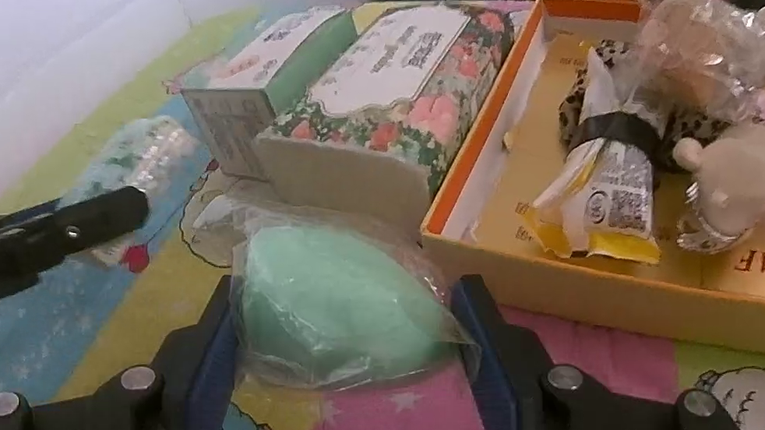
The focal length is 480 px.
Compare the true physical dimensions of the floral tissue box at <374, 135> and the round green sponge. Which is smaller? The round green sponge.
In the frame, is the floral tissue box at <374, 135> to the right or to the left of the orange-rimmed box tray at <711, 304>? Left.
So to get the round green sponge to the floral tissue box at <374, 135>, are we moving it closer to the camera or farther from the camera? Farther.
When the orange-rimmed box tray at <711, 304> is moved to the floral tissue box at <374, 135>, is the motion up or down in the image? Up.
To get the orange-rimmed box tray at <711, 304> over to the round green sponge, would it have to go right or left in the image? Left.
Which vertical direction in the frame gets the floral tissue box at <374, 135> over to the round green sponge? Down.
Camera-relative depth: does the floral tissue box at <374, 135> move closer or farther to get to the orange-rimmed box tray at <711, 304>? Closer.
